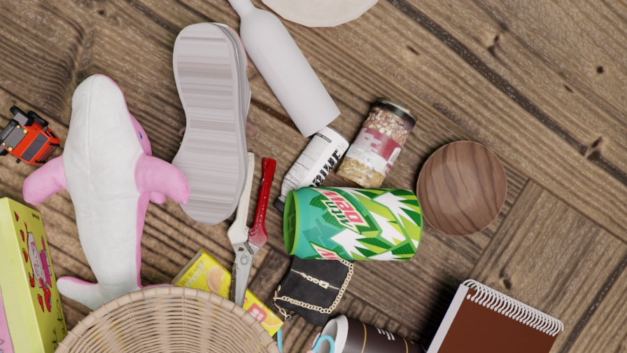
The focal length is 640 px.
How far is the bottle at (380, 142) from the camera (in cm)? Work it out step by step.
Edge pixels: (399, 104), (356, 184)
Actual span across the line of sight ≈ 10.9 cm
Span in pixels = √((399 - 356)² + (184 - 104)²) = 91 px
Distance from the camera = focal length × actual span / span in pixels = 640 × 10.9 / 91 = 76.7 cm
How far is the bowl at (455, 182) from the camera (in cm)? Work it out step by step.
Edge pixels: (461, 140), (461, 236)
Actual span across the line of sight ≈ 12.0 cm
Span in pixels = 236 - 140 = 96 px
Distance from the camera = focal length × actual span / span in pixels = 640 × 12.0 / 96 = 80.0 cm
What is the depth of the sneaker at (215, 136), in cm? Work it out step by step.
Edge pixels: (211, 22), (210, 224)
Actual span across the line of sight ≈ 23.1 cm
Span in pixels = √((211 - 210)² + (224 - 22)²) = 202 px
Distance from the camera = focal length × actual span / span in pixels = 640 × 23.1 / 202 = 73.2 cm
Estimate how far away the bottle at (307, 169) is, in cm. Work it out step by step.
Edge pixels: (337, 131), (279, 211)
Actual span across the line of sight ≈ 11.8 cm
Span in pixels = √((337 - 279)² + (211 - 131)²) = 99 px
Distance from the camera = focal length × actual span / span in pixels = 640 × 11.8 / 99 = 76.3 cm
